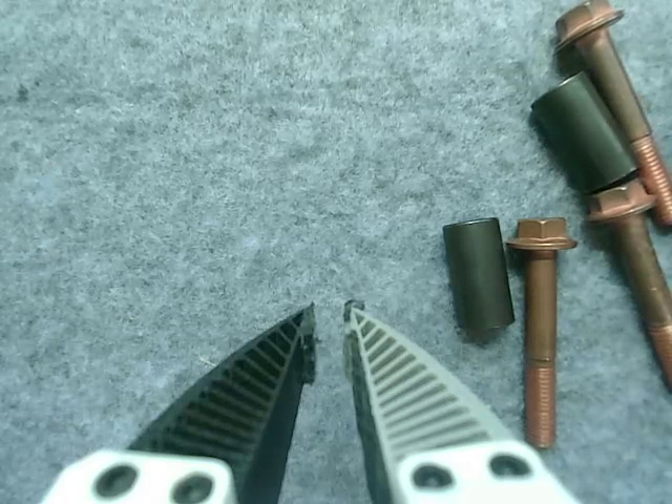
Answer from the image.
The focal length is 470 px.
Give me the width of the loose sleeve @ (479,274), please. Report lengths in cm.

Around 1.7 centimetres.

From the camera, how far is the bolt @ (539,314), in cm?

Around 15.0 centimetres.

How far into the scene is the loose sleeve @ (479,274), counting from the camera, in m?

Around 0.146 metres.

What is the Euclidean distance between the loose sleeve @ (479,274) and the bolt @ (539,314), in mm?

Around 24 millimetres.

